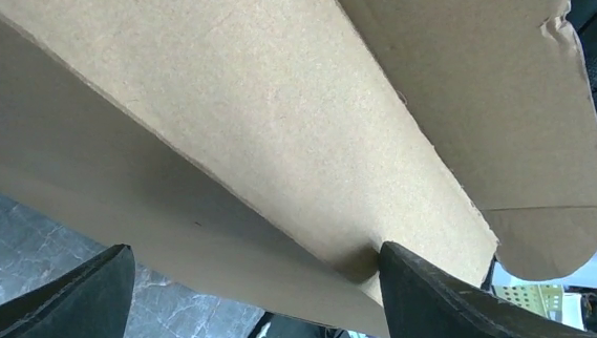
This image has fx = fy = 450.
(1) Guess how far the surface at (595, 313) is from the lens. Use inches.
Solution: 49.3 inches from the camera.
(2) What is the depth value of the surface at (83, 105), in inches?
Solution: The surface at (83, 105) sits about 3.6 inches away.
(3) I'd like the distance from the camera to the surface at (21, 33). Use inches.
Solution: 3.0 inches, roughly.
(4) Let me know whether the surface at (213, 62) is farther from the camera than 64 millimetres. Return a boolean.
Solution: true
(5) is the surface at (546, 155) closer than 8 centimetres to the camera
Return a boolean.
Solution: false
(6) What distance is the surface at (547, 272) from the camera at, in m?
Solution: Roughly 0.236 metres from the viewpoint.
